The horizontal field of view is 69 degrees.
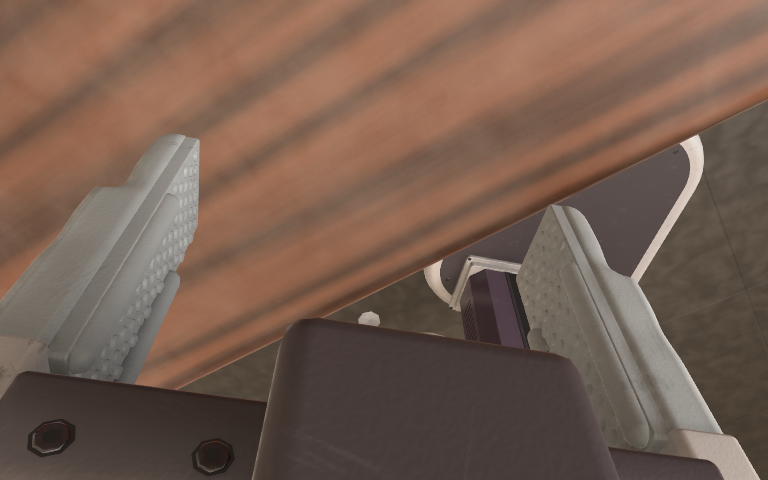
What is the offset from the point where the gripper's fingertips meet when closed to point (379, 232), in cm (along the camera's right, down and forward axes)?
(0.1, 0.3, 19.3)

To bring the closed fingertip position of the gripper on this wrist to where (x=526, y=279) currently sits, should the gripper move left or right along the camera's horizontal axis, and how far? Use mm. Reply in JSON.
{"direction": "right", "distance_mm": 45}

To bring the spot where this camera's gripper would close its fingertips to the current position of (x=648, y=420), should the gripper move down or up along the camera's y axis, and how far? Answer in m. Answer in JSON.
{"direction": "down", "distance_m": 0.039}

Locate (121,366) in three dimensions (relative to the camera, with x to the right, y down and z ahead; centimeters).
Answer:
(-5.1, 2.4, 10.9)

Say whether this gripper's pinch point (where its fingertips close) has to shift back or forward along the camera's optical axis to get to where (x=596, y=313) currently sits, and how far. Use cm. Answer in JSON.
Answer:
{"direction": "back", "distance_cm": 3.8}

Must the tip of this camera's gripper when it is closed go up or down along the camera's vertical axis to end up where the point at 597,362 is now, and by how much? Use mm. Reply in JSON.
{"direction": "down", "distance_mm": 32}

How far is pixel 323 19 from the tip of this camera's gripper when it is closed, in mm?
159

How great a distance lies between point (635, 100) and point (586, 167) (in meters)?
0.044

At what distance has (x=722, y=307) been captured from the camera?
54.92 inches

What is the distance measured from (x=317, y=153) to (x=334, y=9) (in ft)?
0.260

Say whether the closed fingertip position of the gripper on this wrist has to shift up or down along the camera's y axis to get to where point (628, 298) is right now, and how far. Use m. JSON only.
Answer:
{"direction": "down", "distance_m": 0.020}

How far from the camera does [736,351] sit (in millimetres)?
1484

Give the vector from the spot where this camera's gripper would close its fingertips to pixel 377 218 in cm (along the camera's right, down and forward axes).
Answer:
(0.0, -0.6, 18.7)

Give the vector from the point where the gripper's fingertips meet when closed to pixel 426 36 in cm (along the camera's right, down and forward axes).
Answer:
(2.5, -9.5, 12.4)

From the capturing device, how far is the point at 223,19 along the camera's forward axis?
27.8 cm

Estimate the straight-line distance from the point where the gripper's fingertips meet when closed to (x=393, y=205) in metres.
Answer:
0.183

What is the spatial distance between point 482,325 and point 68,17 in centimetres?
73.5

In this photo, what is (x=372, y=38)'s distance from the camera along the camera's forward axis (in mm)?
283

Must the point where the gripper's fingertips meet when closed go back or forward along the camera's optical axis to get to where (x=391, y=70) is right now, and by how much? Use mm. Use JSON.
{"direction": "forward", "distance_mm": 134}

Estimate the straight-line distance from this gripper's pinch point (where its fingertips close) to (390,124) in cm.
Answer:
16.2
